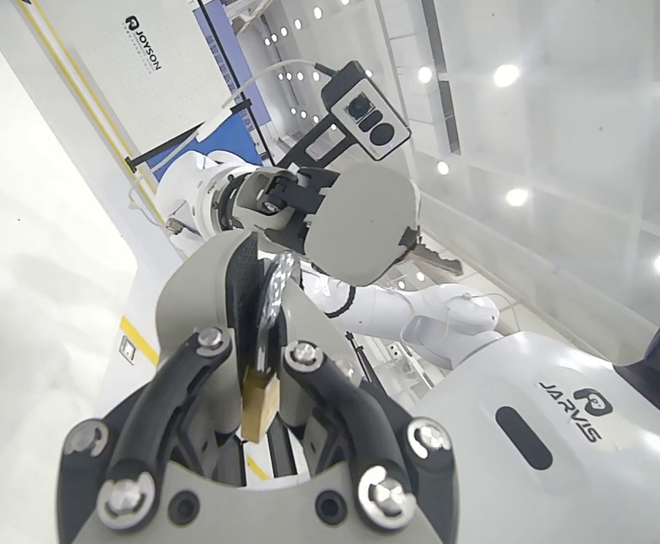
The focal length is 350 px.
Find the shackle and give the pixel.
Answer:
(277, 287)

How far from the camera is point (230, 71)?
2.81m

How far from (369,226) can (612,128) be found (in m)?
8.74

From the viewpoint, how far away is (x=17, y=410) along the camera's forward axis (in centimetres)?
26.0

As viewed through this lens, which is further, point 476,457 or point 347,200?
point 476,457

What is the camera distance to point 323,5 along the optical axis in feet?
31.02

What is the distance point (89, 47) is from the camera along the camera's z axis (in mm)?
2355

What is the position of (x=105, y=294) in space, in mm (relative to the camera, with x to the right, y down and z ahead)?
(-350, 37, 495)

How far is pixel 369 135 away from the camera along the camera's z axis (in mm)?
262

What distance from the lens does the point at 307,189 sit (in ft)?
0.62

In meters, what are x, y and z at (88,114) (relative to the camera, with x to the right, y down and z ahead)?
(-1.938, -1.286, 2.481)

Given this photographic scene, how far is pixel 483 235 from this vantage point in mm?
9928

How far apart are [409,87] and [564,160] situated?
156.06 inches

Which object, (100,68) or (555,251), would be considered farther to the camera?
(555,251)

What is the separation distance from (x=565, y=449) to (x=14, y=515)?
49.6 centimetres

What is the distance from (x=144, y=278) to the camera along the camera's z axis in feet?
7.47

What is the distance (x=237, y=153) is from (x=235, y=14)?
28.145 ft
